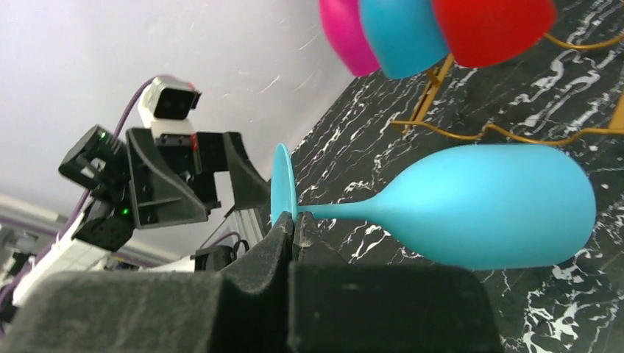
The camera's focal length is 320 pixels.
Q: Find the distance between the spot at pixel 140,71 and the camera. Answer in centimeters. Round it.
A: 63 centimeters
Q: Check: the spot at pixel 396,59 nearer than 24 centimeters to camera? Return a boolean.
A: false
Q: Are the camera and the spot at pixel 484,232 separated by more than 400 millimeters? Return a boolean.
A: false
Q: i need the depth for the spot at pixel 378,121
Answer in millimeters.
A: 629 millimeters
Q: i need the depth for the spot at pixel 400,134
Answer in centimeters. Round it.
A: 57 centimeters
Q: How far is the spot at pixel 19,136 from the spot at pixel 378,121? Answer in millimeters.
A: 707 millimeters
